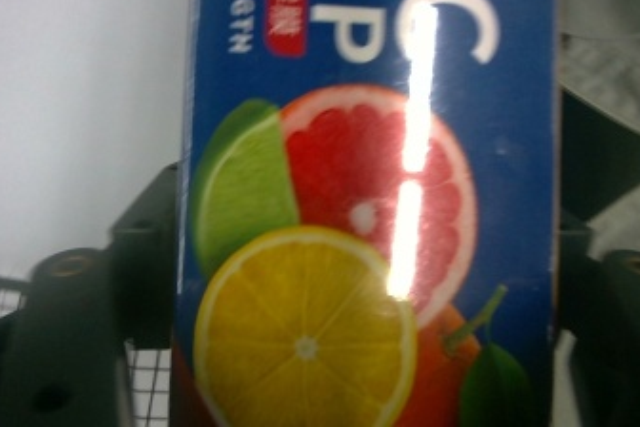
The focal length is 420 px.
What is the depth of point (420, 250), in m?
0.06
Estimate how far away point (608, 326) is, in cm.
6.5
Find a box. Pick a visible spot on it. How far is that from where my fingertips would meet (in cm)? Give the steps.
Where the fingertips would meet: pixel (321, 180), depth ≈ 10.8 cm
Box: pixel (368, 210), depth ≈ 5.8 cm
Forward = object depth − fingertip depth = 5.8 − 10.8 = -5.0 cm
Right of the fingertips ≈ 0.4 cm
Down from the fingertips ≈ 0.6 cm
Straight-line distance = √(forward² + right² + down²) = √((-5.0)² + 0.4² + 0.6²) = 5.1 cm
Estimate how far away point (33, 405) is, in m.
0.05
